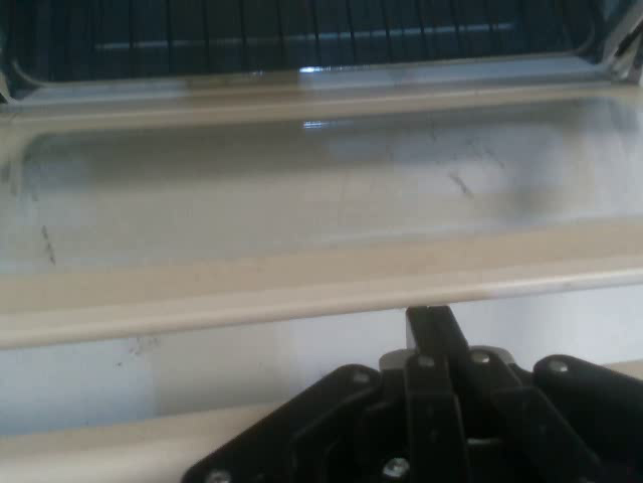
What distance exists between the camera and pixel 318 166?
1.378 ft

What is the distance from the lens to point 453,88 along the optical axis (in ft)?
1.34

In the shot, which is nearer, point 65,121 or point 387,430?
point 387,430

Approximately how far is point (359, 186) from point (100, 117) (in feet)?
0.56

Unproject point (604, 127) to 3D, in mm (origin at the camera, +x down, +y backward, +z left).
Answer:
(-82, -445, -204)

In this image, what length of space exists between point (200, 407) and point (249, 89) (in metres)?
0.20

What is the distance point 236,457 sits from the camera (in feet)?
0.35

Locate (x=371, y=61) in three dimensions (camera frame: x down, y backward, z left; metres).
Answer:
(-0.119, -0.407, -0.033)

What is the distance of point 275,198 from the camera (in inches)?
16.12

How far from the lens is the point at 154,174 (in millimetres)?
413

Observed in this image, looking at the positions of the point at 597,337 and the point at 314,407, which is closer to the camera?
the point at 314,407

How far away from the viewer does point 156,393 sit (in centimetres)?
36.4

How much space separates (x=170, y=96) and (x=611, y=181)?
304 millimetres

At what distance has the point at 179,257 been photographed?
1.287 ft

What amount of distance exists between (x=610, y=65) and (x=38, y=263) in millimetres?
390

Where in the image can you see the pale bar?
[301, 288]

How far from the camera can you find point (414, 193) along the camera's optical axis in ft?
1.36

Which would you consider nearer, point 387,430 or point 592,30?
point 387,430
